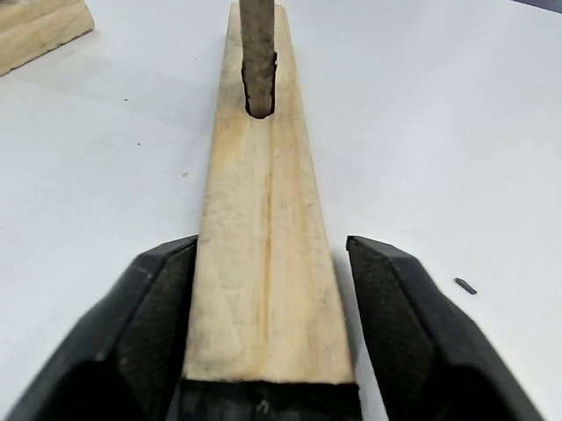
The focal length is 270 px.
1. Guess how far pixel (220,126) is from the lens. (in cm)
11.2 centimetres
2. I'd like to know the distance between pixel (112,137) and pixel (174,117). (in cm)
2.9 centimetres
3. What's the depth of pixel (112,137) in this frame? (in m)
0.124 metres
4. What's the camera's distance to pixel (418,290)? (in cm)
6.1 centimetres
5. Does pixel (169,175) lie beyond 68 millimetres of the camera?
Yes
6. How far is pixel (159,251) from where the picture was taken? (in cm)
7.5 centimetres
